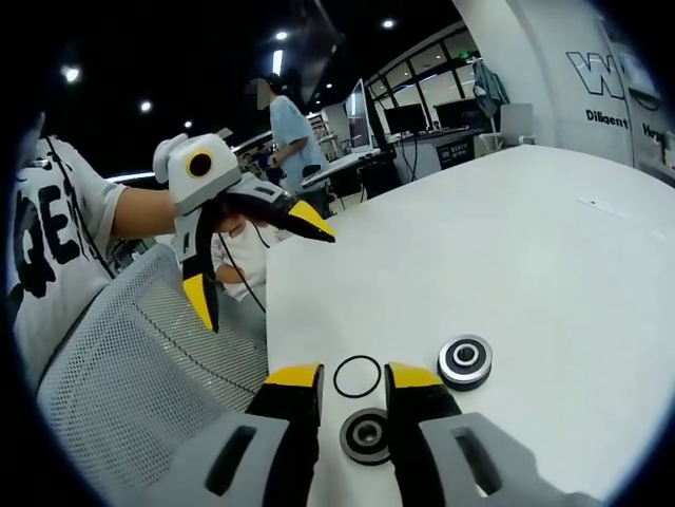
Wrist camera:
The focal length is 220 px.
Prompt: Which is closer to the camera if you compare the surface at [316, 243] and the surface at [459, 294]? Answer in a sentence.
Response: Comparing how far the surface at [316, 243] and the surface at [459, 294] are from the camera, the nearer is the surface at [459, 294].

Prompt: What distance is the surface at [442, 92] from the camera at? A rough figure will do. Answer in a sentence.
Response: Along the camera's viewing axis, the surface at [442, 92] is 262 centimeters out.

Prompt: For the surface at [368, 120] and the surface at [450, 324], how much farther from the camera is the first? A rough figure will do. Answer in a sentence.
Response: From the camera, the surface at [368, 120] is more distant than the surface at [450, 324] by 42 centimeters.

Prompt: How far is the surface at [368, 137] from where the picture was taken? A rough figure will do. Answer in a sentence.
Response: The depth of the surface at [368, 137] is 63 centimeters.

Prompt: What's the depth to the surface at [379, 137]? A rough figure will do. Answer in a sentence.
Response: The depth of the surface at [379, 137] is 66 centimeters.

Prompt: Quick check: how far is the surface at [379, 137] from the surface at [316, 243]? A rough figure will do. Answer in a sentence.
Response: The actual distance between the surface at [379, 137] and the surface at [316, 243] is close to 45 centimeters.

